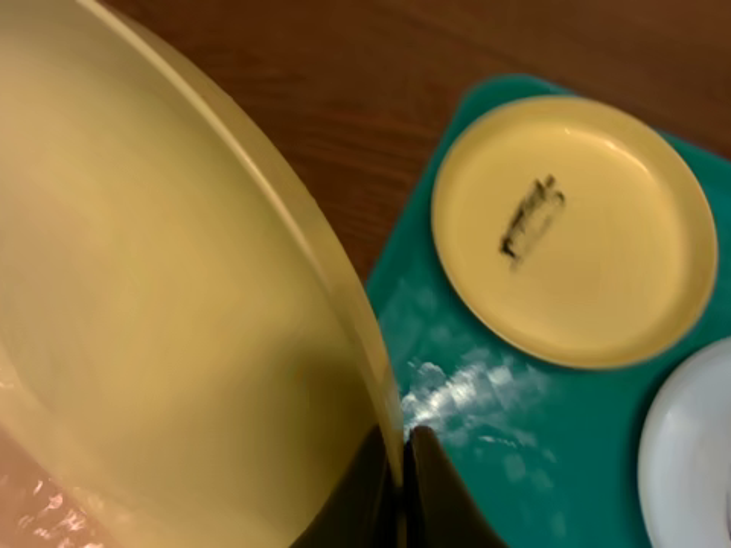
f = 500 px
Moving the pale plate near (x=571, y=215) toward the turquoise tray near (x=536, y=420): up or down, as seen in the picture?
=> down
With the wrist camera held in place, toward which side should the pale plate near (x=571, y=215) be moved to centre it horizontally in the image?
=> left
Is the pale plate near (x=571, y=215) more than 0.12 meters wide? Answer yes or no.
=> yes
Must the turquoise tray near (x=536, y=420) go left or right to be in the horizontal centre of the picture?
=> left
